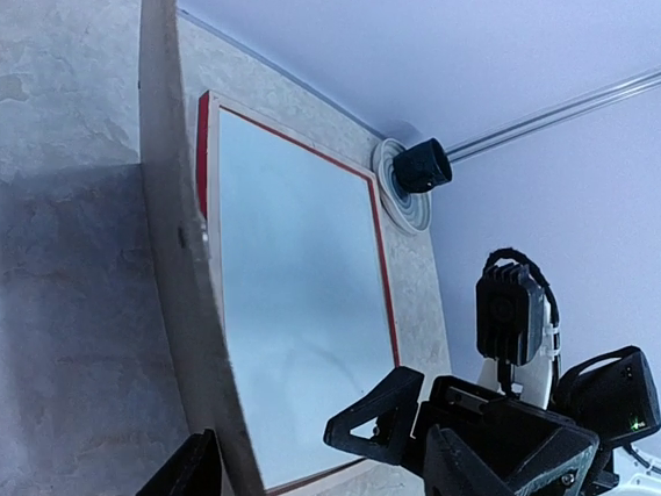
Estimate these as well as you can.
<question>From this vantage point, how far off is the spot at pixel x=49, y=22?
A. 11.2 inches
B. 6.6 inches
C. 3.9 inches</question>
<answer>A.</answer>
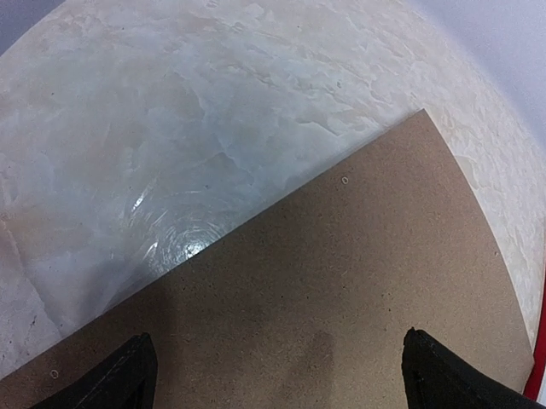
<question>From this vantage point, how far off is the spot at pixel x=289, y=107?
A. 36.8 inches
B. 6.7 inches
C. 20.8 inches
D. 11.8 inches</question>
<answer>B.</answer>
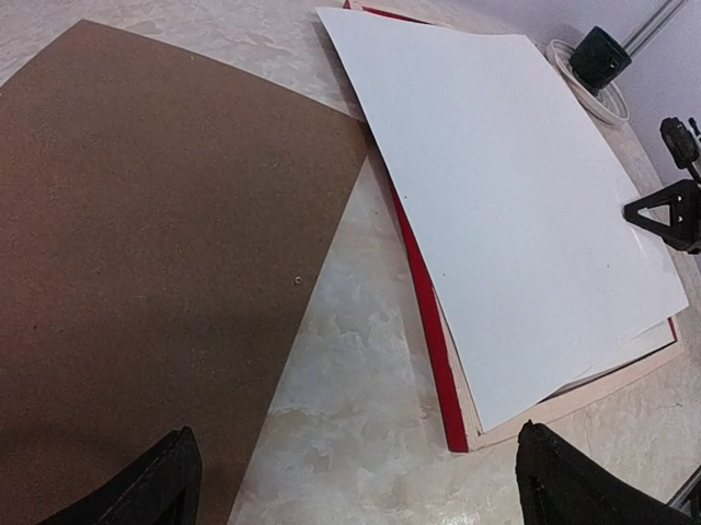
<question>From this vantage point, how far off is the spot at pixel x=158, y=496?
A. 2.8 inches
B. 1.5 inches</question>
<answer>A.</answer>
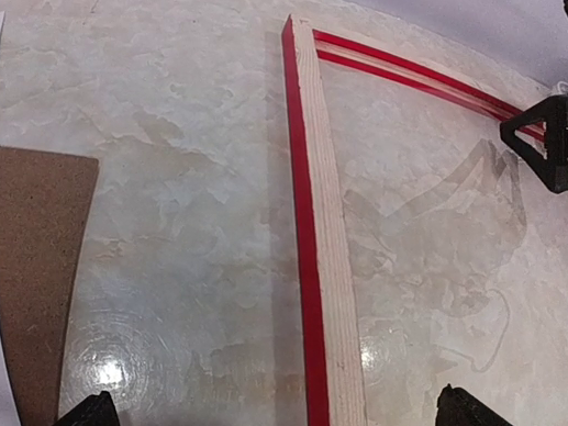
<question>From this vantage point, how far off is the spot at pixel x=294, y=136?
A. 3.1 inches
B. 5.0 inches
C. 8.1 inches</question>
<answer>C.</answer>
